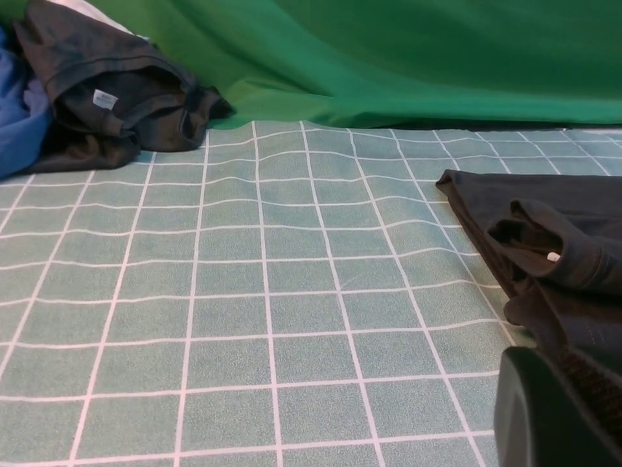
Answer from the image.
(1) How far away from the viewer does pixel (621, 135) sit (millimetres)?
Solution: About 622 millimetres
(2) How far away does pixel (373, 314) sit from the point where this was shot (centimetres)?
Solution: About 36.3 centimetres
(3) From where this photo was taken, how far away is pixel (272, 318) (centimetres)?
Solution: About 35.6 centimetres
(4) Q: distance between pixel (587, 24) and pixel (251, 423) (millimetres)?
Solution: About 548 millimetres
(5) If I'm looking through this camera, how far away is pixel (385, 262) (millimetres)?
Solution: About 411 millimetres
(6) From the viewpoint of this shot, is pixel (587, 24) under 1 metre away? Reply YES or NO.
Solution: YES
